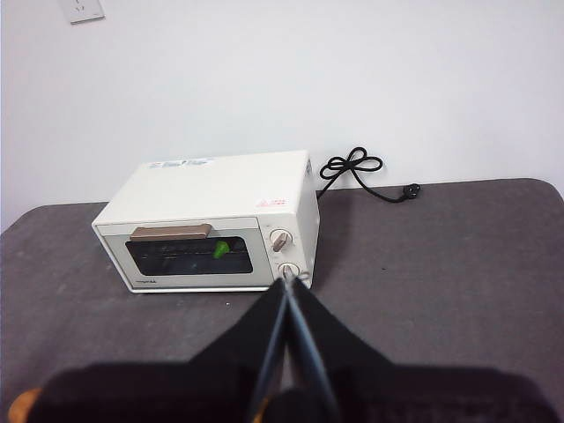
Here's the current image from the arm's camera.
less depth (the spot at pixel (181, 305) vs the small red label @ (271, 201)) - The small red label @ (271, 201)
depth reading for the spot at pixel (25, 248) - 101.0 centimeters
the spot at pixel (151, 142) distance from viewpoint - 102.1 centimeters
